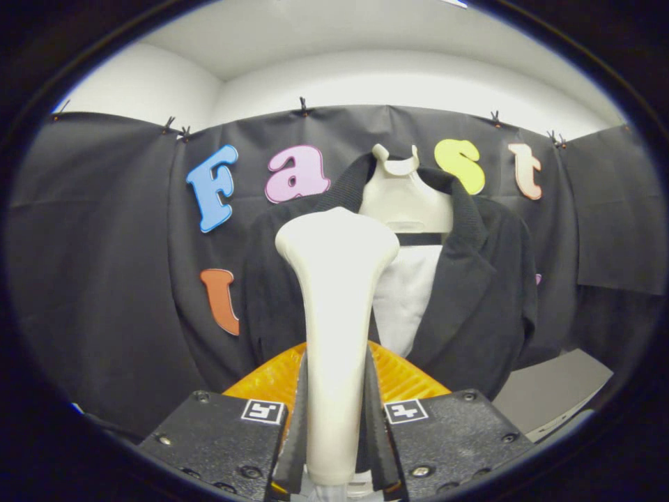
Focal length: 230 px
What's the range from the camera to the cream garment steamer at (337, 279)? -> The depth is 12.8 centimeters.
So how far away from us is the spot at pixel (156, 337) in this picture? -> Somewhere near 59.4 centimeters.
need distance the cream mannequin bust at (405, 199) to the black jacket at (480, 293) -> I get 15.9 centimeters.
Is the cream mannequin bust at (405, 199) nearer the camera than the black jacket at (480, 293), or is it the reverse? -> The black jacket is closest.
What depth would a depth sensor at the camera report for the white inner panel at (407, 293)? -> 24.1 centimeters, roughly.
Can you tell me whether the spot at pixel (298, 183) or the spot at pixel (469, 378) is closer to the camera? -> The spot at pixel (469, 378) is closest.
What is the direct line distance between the cream garment steamer at (337, 279) and the white inner panel at (407, 293)? -> That's roughly 14.3 centimeters.
Does the spot at pixel (315, 316) appear closer to the camera than the spot at pixel (175, 325) in this picture? (Y/N) -> Y
